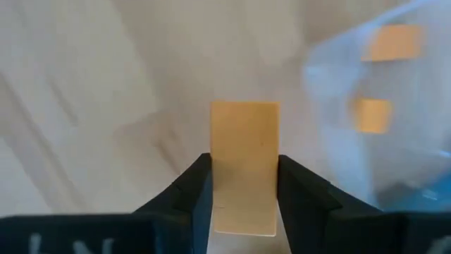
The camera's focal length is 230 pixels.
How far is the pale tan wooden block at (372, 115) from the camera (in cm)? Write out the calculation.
Real size: about 3.2 cm
Edge pixels: (371, 132), (374, 100)
Apparent size = sqrt((374 - 371)^2 + (132 - 100)^2) = 32 px
Distance from the camera = focal length * real size / apparent size = 230 * 3.2 / 32 = 23.0 cm
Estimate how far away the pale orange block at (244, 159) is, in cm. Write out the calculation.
Real size: about 5.8 cm
Edge pixels: (244, 102), (244, 233)
Apparent size = 233 - 102 = 131 px
Distance from the camera = focal length * real size / apparent size = 230 * 5.8 / 131 = 10.2 cm
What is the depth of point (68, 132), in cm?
18.3
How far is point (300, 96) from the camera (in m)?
0.210
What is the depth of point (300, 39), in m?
0.200
